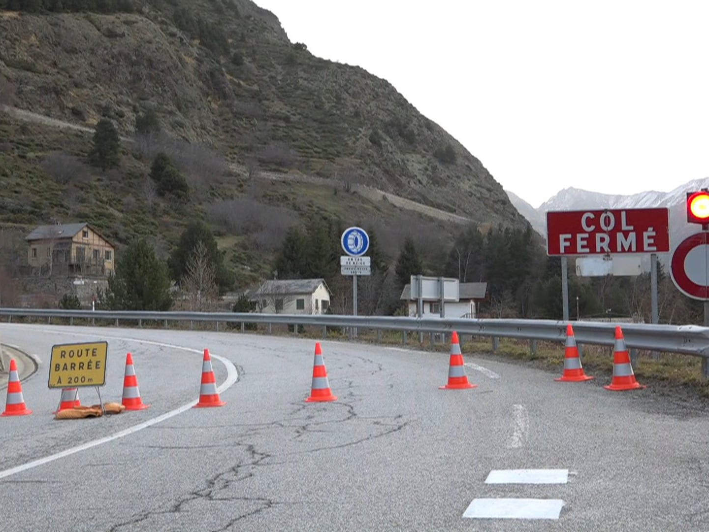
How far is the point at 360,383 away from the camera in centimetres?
1347

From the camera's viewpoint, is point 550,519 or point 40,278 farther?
point 40,278

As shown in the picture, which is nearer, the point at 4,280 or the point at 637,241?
the point at 637,241

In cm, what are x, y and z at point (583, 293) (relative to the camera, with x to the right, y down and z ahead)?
(1604, 195, 6514)

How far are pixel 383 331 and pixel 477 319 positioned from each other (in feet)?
31.8

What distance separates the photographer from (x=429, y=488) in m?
6.05

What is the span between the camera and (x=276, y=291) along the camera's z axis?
64.4 meters

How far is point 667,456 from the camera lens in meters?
6.86

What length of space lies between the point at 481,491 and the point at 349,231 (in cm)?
1982

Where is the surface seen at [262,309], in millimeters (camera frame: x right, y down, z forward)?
(-6237, 2927, 62803)

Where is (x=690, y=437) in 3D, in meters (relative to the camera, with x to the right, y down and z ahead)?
(2.77, 1.42, 7.68)

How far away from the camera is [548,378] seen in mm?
13442

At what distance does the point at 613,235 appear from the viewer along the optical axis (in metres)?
14.9

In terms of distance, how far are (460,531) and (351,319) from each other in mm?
21508

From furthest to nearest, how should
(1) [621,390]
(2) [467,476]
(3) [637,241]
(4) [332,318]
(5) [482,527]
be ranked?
1. (4) [332,318]
2. (3) [637,241]
3. (1) [621,390]
4. (2) [467,476]
5. (5) [482,527]

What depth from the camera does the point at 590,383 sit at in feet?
41.1

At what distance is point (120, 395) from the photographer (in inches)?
542

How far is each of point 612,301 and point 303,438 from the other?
61.4 m

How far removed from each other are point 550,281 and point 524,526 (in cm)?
6921

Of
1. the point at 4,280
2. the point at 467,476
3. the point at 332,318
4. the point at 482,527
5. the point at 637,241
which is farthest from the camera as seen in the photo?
the point at 4,280

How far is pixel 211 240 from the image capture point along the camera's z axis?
7249cm

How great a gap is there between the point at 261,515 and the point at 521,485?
1.71m

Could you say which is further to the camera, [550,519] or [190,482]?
[190,482]
